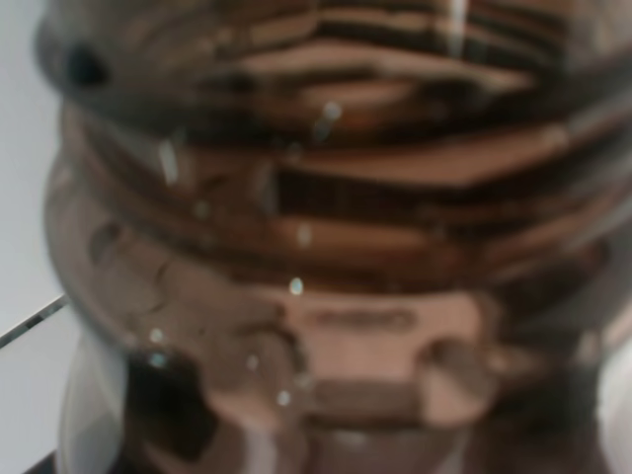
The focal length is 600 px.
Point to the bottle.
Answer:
(326, 248)

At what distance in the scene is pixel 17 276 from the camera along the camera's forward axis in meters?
0.354

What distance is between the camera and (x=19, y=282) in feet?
1.159
